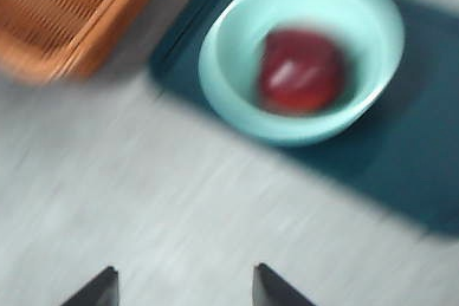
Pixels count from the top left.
If you ran np.flipud on the photo, which side would the glossy dark maroon plum seen at (301, 79) appear on, right or left?
Options: right | left

right

What sign is the dark tray seen at (435, 150)'s horizontal offset from centre if leftward counts as positive, positive or negative?
Options: positive | negative

negative

